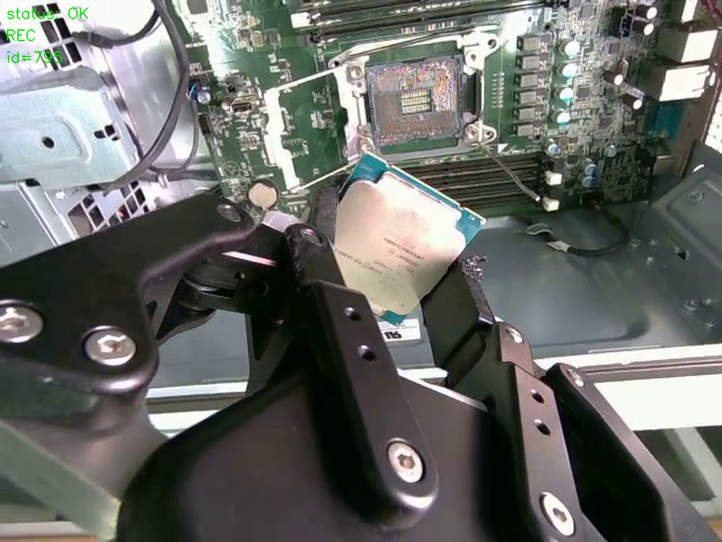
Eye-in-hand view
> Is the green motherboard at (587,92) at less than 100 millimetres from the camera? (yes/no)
no
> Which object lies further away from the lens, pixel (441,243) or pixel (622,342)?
pixel (622,342)
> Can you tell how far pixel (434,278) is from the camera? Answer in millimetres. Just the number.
149
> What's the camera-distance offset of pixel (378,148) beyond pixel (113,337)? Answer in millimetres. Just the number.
238
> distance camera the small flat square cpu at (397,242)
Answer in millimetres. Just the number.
145
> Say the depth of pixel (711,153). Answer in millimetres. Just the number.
253
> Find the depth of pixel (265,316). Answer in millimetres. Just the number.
113
